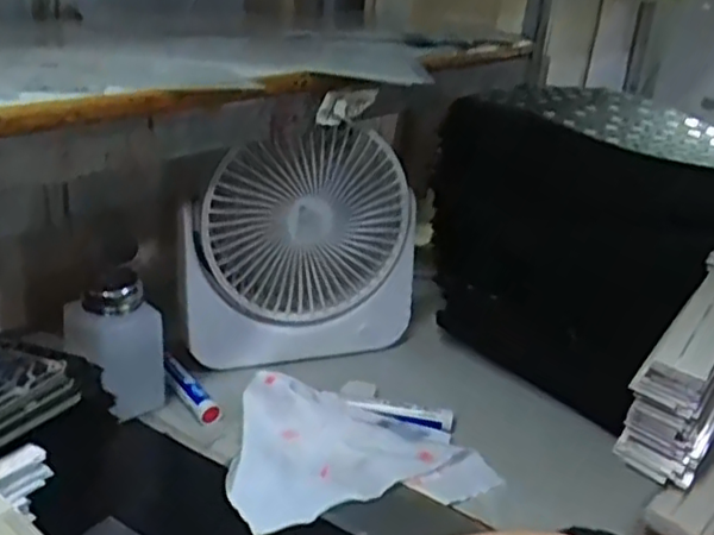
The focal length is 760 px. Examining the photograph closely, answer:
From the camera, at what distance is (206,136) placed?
1.290 feet

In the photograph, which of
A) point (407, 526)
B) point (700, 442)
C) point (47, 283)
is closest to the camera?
point (700, 442)

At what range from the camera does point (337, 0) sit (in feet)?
2.72

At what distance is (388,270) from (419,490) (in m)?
0.21

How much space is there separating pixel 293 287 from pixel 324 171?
0.335 feet

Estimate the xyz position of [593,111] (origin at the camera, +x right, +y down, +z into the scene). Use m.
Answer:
(0.182, -0.120, 0.584)

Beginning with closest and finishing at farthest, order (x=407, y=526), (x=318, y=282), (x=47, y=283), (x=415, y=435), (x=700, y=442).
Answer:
(x=700, y=442), (x=407, y=526), (x=415, y=435), (x=318, y=282), (x=47, y=283)

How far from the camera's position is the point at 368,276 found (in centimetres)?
63.6

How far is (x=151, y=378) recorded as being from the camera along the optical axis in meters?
0.55

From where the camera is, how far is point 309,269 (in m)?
0.61

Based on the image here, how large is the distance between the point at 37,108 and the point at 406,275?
1.299 ft

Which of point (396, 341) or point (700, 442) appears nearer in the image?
point (700, 442)

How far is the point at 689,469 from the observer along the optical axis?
0.41 meters

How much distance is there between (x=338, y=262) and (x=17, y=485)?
31.3 centimetres

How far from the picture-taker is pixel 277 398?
525mm

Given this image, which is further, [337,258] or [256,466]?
[337,258]

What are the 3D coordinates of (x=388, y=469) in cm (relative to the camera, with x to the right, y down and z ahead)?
(2.1, 13.6, 51.2)

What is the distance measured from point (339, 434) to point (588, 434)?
20.3 cm

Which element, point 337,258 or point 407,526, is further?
point 337,258

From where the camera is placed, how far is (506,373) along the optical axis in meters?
0.66

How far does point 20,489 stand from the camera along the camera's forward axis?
0.37 metres

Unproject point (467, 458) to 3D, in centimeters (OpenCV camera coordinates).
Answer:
(7.7, 13.3, 52.8)

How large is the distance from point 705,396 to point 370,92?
26.6 cm
